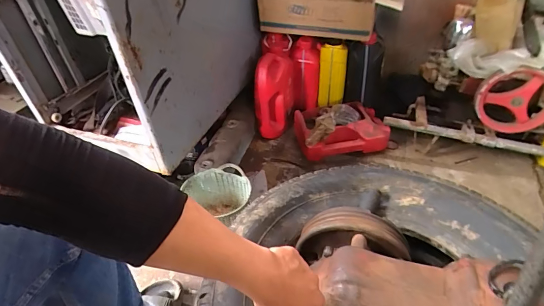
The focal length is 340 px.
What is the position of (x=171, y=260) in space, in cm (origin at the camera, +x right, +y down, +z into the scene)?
(-10.1, 10.8, 34.2)

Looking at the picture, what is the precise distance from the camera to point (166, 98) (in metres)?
0.77

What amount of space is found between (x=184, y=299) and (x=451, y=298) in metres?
0.57

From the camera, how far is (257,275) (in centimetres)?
36.8

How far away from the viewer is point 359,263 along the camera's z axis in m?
0.53

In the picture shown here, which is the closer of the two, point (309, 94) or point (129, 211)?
point (129, 211)

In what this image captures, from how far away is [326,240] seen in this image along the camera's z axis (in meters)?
0.64

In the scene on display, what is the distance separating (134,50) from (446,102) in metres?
0.89

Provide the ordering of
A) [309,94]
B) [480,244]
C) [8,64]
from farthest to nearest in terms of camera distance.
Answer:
1. [309,94]
2. [8,64]
3. [480,244]

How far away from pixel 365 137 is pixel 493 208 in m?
0.42

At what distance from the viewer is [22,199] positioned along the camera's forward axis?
26.1 cm

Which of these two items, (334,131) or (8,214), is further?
(334,131)

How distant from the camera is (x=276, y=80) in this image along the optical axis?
105.6 centimetres

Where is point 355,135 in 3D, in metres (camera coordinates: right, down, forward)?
(0.253, -0.054, 1.031)

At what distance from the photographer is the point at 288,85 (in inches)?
43.09

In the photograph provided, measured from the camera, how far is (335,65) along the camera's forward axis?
40.31 inches

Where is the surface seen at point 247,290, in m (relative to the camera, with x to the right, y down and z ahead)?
(-0.027, 0.149, 0.369)

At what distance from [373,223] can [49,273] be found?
0.49 metres

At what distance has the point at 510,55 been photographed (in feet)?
2.51

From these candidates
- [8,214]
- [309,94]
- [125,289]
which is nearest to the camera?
[8,214]

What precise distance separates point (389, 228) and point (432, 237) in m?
0.15

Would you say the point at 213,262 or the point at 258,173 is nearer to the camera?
the point at 213,262

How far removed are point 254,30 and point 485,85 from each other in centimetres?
68.0
